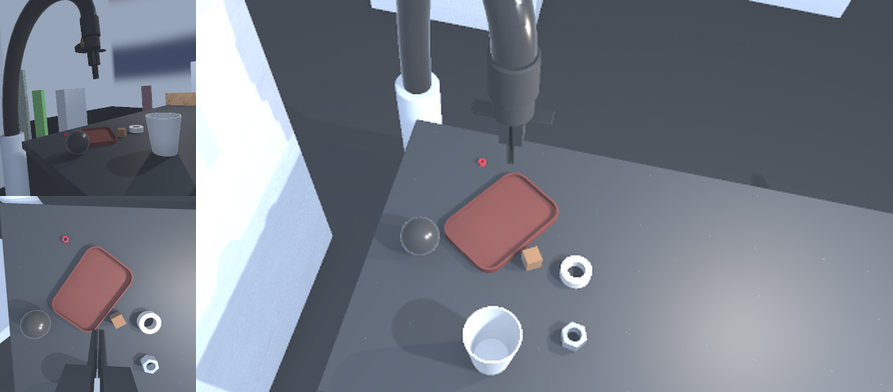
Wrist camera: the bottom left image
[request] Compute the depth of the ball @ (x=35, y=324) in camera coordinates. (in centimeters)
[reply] 28.0 centimeters from the camera.
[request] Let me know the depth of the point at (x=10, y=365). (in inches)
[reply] The camera is 41.2 inches from the point at (x=10, y=365).
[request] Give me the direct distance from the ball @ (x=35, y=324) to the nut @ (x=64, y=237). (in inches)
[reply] Just about 8.1 inches.
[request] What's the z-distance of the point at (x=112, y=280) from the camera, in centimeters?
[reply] 32.9 centimeters from the camera.
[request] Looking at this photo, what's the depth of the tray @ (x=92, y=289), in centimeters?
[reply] The depth is 33.1 centimeters.
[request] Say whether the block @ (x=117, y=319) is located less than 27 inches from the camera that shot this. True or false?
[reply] true
